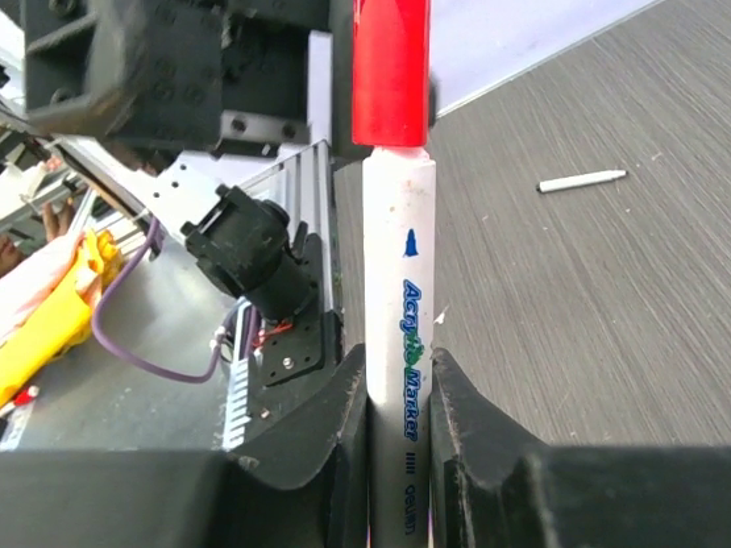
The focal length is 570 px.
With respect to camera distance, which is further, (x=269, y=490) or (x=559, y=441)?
(x=559, y=441)

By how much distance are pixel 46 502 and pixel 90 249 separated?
93.6cm

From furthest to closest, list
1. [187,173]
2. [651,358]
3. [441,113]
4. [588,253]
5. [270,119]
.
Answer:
1. [441,113]
2. [187,173]
3. [588,253]
4. [651,358]
5. [270,119]

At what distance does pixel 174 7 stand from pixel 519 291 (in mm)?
365

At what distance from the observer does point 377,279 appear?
3.97 inches

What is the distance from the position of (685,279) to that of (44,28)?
41.4cm

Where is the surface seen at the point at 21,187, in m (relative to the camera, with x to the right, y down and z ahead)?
(-0.785, -0.198, 1.369)

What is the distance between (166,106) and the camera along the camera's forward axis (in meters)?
0.20

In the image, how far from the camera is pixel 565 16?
0.74 m

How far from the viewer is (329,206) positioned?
0.73 metres

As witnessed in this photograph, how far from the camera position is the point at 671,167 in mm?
481

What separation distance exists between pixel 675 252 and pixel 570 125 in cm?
21.4

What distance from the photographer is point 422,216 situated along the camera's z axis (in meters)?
0.10

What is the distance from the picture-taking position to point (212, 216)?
1.700 ft

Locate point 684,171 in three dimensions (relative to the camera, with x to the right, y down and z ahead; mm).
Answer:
(275, -88, 470)

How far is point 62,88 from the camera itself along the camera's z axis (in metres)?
0.18

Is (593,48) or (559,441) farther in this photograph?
(593,48)
